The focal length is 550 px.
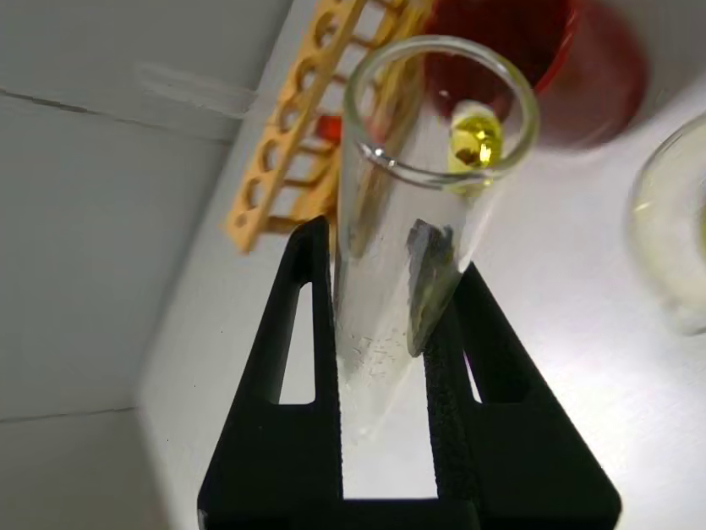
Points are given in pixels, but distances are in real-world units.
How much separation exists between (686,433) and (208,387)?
462mm

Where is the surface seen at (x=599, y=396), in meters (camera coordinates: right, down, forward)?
(0.125, 0.066, 0.283)

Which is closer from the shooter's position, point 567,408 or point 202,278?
point 567,408

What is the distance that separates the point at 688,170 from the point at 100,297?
1.938ft

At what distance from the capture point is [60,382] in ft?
2.198

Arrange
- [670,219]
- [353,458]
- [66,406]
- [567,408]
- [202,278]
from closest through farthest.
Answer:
1. [670,219]
2. [567,408]
3. [353,458]
4. [202,278]
5. [66,406]

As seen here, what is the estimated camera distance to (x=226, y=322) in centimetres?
57.3

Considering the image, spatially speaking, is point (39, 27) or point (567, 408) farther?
point (39, 27)

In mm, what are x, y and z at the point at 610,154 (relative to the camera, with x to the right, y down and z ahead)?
(133, -57, 286)

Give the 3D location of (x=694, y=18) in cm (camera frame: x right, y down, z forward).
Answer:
(16.1, -11.7, 26.2)

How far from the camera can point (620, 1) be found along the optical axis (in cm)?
28.8

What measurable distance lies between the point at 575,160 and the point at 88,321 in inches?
22.35

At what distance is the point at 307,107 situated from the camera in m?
0.339

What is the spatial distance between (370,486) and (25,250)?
1.368 feet

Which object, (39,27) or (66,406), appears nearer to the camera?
(39,27)

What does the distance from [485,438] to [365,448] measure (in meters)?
0.348

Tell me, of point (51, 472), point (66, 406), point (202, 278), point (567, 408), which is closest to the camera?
point (567, 408)

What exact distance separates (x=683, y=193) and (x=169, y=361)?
0.585 meters

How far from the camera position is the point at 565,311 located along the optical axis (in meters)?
0.299

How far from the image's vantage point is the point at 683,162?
26.2cm

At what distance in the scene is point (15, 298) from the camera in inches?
22.34

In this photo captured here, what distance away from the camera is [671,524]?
256 mm

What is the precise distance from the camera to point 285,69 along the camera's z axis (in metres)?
0.518
